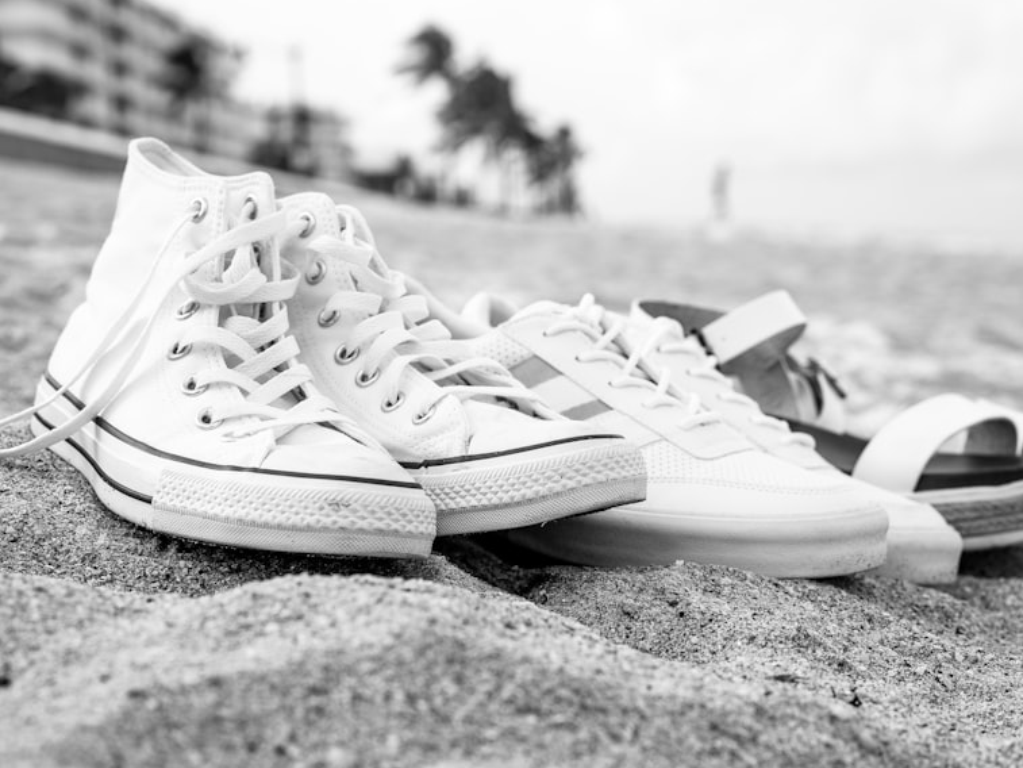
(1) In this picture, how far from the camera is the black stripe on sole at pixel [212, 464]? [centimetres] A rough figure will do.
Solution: 67 cm.
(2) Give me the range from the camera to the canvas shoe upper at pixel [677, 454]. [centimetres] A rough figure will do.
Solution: 77 cm.
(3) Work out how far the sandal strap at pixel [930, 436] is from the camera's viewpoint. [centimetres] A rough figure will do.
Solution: 88 cm.
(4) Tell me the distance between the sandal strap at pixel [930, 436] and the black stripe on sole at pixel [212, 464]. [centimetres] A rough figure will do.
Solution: 44 cm.
